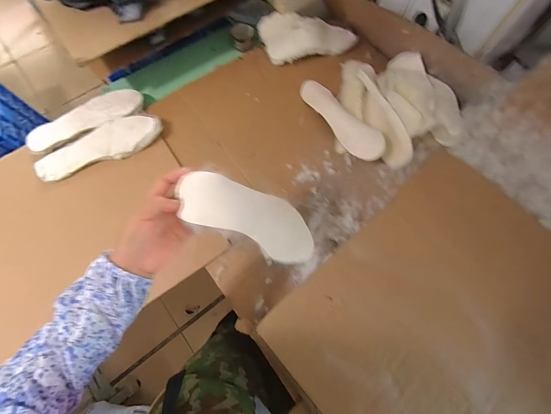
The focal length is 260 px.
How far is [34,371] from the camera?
0.25 m

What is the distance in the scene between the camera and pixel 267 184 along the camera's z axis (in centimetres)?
59.2

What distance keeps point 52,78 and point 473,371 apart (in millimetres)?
2260

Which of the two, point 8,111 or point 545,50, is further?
point 8,111

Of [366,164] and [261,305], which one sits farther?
[366,164]

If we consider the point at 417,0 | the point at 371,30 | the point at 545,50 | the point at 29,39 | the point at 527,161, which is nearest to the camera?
the point at 545,50

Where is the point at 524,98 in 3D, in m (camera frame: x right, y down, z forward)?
(0.466, -0.203, 0.478)

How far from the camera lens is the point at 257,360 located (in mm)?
572

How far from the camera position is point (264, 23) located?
0.70 m

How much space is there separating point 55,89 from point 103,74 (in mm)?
1369

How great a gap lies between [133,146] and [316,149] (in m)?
0.43

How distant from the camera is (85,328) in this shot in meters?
0.26

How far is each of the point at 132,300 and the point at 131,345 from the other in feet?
3.57

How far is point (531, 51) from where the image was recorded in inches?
18.98

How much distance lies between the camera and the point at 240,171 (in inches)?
23.69

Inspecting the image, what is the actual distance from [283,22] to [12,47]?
191.1 cm

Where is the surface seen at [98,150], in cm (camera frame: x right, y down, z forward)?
(-41.0, -13.2, 59.4)

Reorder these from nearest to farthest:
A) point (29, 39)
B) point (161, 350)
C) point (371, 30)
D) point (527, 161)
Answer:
point (527, 161), point (371, 30), point (161, 350), point (29, 39)

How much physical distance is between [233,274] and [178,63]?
2.018ft

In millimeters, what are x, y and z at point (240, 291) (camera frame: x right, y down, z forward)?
(-69, 169, 512)

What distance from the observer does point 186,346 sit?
1.12 metres

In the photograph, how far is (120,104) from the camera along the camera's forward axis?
2.088 ft

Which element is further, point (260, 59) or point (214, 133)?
point (260, 59)
